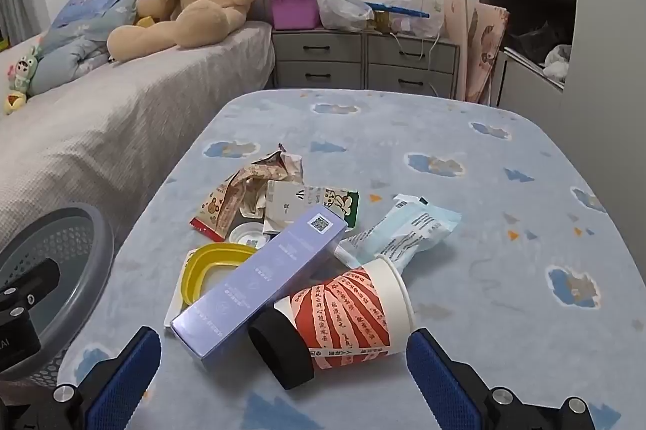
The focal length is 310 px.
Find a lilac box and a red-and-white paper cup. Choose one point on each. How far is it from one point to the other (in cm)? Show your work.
Lilac box: at (287, 260), depth ≈ 21.3 cm
Red-and-white paper cup: at (357, 316), depth ≈ 17.5 cm
Gap across the image ≈ 5.2 cm
Depth gap = 21.3 - 17.5 = 3.8 cm
Distance = √(gap across the image² + depth gap²) = √(5.2² + 3.8²) = 6.4 cm
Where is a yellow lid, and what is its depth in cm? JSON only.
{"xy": [209, 255], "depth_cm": 28.0}
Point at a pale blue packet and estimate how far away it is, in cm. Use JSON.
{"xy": [413, 226], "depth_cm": 24.3}
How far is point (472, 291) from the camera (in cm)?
23.9
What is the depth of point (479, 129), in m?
0.448
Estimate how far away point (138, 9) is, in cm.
116.4
